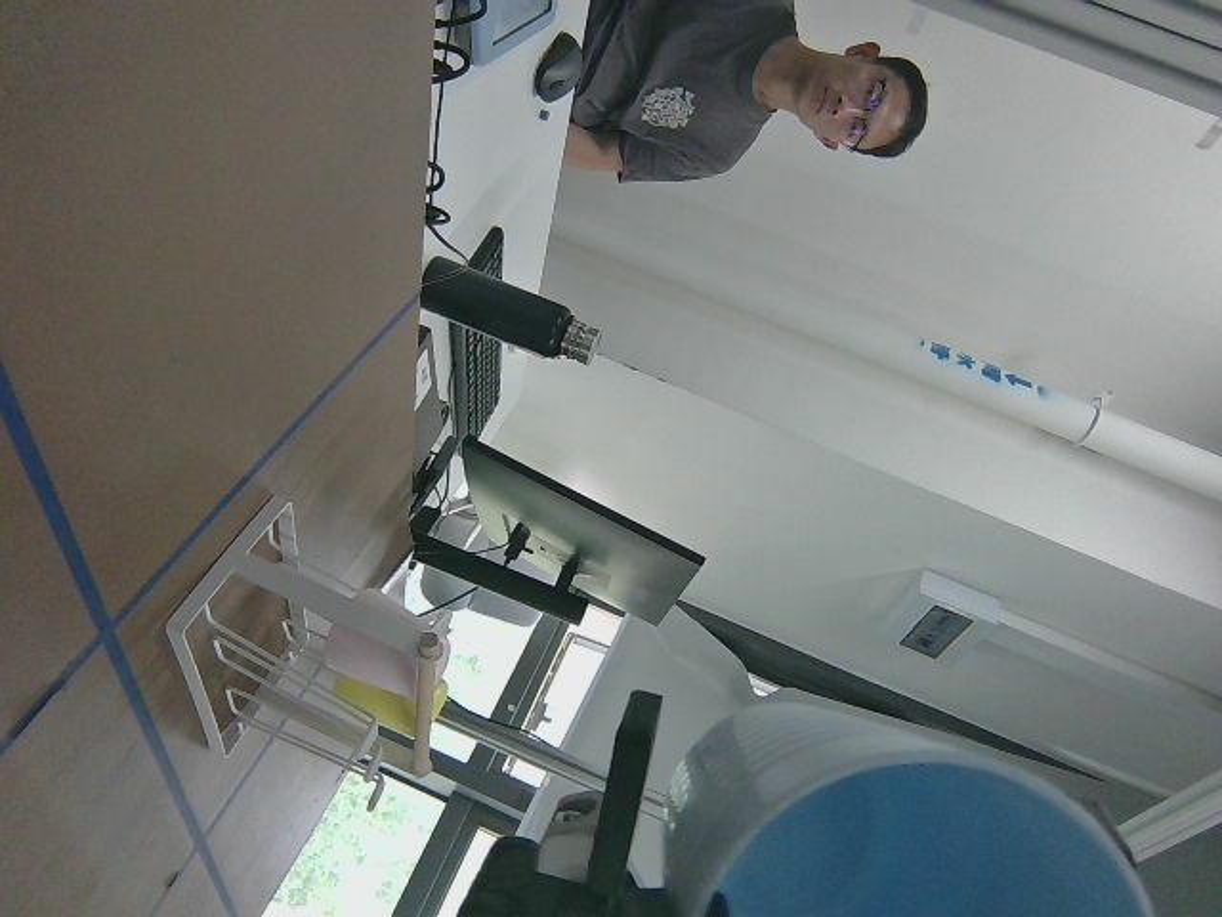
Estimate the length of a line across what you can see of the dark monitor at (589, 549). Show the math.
Physical size ≈ 31.1 cm
Endpoints: (470, 488), (679, 595)
Apparent size = √((679 - 470)² + (595 - 488)²) = 235 px
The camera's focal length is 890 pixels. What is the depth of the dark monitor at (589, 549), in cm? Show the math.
Distance from the camera = focal length × physical size / apparent size = 890 × 31.1 / 235 = 117.8 cm
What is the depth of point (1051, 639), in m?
2.563
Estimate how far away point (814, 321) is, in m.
2.543
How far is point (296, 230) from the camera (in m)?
0.568
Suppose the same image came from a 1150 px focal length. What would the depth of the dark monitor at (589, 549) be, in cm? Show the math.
Distance from the camera = focal length × physical size / apparent size = 1150 × 31.1 / 235 = 152.2 cm
